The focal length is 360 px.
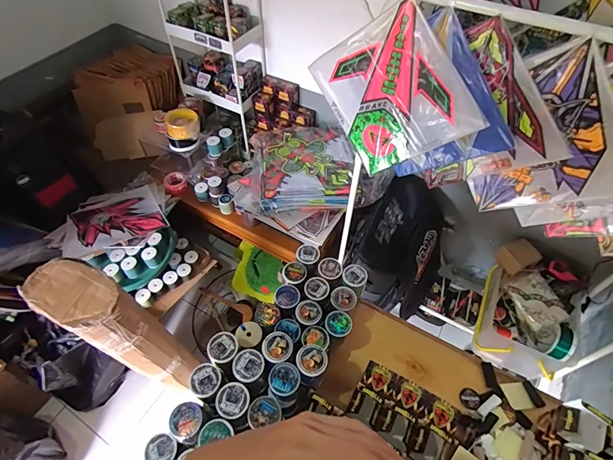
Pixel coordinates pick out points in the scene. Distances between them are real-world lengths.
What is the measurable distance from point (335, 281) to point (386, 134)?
0.42 meters

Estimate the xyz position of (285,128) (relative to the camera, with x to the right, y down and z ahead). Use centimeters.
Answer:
(-8.7, -42.0, 147.7)

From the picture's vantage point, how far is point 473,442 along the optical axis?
71.1cm

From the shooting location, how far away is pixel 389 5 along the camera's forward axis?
761mm

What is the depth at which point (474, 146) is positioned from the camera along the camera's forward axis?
0.86 meters

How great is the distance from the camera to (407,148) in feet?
3.13

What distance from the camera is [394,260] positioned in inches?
52.63

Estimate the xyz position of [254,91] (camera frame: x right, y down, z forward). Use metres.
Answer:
(-0.221, -0.582, 1.487)

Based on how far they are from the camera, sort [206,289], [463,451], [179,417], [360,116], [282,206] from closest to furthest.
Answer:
[179,417] → [463,451] → [360,116] → [282,206] → [206,289]

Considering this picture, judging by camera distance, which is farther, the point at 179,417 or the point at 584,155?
the point at 584,155

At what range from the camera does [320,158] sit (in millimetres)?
1386

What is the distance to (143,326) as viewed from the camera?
37.54 inches

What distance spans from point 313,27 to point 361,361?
3.731 feet

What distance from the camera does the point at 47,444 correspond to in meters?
1.19

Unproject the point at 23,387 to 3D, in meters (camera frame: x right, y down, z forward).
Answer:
(-1.081, 0.600, 1.357)

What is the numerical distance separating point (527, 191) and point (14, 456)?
163.1cm

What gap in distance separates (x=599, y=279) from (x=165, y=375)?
5.006 feet

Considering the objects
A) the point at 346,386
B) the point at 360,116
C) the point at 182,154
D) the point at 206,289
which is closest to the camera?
the point at 346,386

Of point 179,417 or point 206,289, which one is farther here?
point 206,289

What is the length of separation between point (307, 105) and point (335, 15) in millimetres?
376

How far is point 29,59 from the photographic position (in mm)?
1533

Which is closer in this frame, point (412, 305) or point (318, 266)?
point (318, 266)

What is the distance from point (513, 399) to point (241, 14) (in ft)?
4.66
